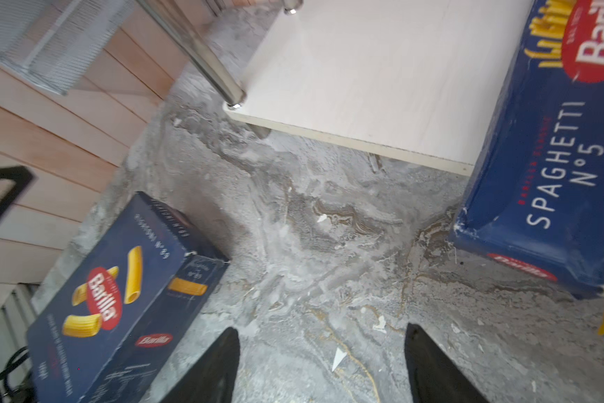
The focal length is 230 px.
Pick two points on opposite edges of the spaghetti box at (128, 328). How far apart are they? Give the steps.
Real span: about 15.2 cm
Edge pixels: (67, 280), (167, 359)
Apparent span = sqrt((167 - 67)^2 + (359 - 280)^2) = 127 px
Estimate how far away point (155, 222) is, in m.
0.27
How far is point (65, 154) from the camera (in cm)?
47.4
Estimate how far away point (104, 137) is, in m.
0.52
